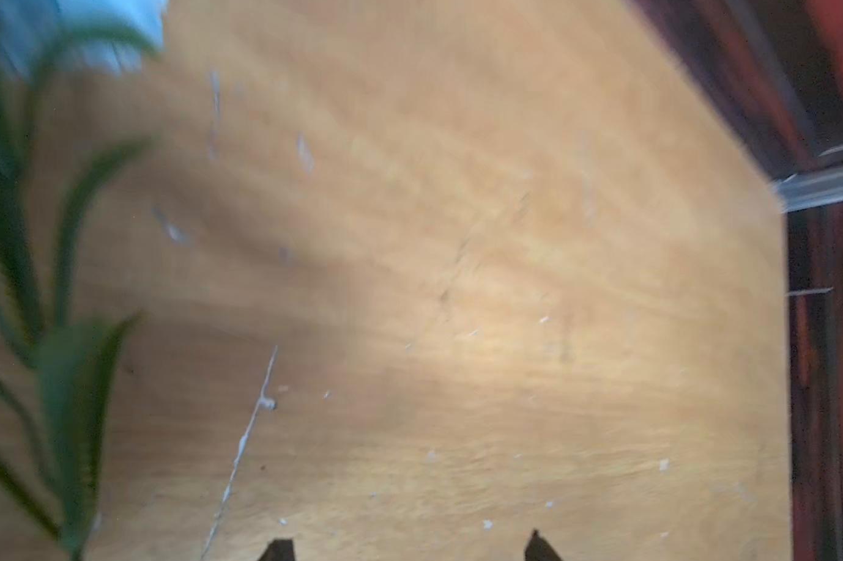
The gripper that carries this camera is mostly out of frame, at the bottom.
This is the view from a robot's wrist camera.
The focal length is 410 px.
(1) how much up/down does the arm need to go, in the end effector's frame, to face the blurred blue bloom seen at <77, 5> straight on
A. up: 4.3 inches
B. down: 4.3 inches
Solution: A.
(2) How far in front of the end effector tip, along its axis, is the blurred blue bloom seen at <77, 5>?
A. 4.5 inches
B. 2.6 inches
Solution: B.
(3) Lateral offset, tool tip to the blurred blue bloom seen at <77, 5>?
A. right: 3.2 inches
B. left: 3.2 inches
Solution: B.
